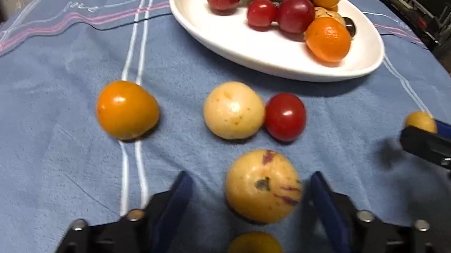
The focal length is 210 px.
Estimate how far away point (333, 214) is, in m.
0.079
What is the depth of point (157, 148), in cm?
12.6
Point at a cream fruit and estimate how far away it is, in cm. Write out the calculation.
Position in the image: (233, 110)
Edges: (209, 94), (258, 130)
Span in pixels = √((258 − 209)² + (130 − 94)²) = 61 px
Physical span ≈ 3.7 cm
Distance from the camera = focal length × physical span / span in pixels = 210 × 3.7 / 61 = 12.7 cm
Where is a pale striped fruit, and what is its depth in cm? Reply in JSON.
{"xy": [262, 185], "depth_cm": 9.8}
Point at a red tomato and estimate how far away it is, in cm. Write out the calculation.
Position in the image: (285, 116)
Edges: (283, 142), (288, 93)
Span in pixels = √((288 − 283)² + (142 − 93)²) = 49 px
Physical span ≈ 3.3 cm
Distance from the camera = focal length × physical span / span in pixels = 210 × 3.3 / 49 = 14.1 cm
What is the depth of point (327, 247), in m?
0.108
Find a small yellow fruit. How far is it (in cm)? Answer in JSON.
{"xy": [255, 251], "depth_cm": 8.8}
